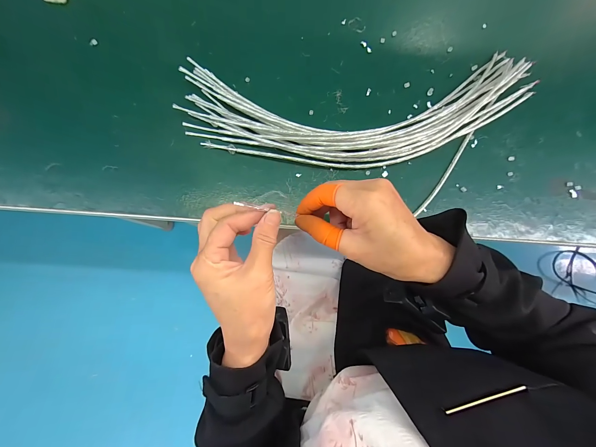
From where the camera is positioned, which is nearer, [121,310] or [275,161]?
[275,161]

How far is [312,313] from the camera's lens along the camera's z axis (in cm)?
47.9

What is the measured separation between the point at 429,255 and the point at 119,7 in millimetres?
485

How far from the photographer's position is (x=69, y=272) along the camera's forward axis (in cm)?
125.7

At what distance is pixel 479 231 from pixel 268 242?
0.28 metres

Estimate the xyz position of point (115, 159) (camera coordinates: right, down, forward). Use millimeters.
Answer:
(-225, -80, 318)

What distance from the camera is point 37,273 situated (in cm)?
119.2

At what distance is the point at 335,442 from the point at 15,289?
1607 mm

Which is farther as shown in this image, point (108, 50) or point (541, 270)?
point (541, 270)

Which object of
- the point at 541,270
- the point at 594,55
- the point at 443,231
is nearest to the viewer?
the point at 443,231

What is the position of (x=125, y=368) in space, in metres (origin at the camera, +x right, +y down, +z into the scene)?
(-0.899, 0.756, 1.341)

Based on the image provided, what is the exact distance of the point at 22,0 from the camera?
1.098 ft

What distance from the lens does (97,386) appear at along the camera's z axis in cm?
127.5

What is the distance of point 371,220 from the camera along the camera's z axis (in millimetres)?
194

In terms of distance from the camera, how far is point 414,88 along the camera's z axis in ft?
1.17

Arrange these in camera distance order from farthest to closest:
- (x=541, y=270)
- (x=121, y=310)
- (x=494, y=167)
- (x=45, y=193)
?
(x=121, y=310), (x=541, y=270), (x=494, y=167), (x=45, y=193)

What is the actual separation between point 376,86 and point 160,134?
29.3 cm

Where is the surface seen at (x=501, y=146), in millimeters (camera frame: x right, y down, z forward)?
(279, -105, 353)

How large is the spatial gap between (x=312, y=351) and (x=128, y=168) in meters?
0.39

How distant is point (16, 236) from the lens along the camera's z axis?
1117mm

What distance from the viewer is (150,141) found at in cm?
32.3

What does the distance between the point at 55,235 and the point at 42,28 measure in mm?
1216
